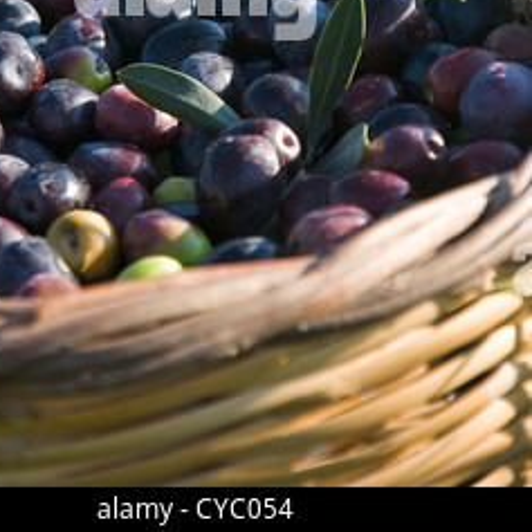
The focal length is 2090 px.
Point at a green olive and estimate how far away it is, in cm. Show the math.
Pixel: (86, 245)
Edges: (59, 218), (115, 272)
Apparent size = √((115 - 59)² + (272 - 218)²) = 78 px
Real size ≈ 1.8 cm
Depth = focal length · real size / apparent size = 2090 · 1.8 / 78 = 48.2 cm
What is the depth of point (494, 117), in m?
0.509
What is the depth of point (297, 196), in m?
0.491
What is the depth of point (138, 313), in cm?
41.1
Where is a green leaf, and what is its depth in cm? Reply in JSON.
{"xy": [335, 63], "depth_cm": 52.1}
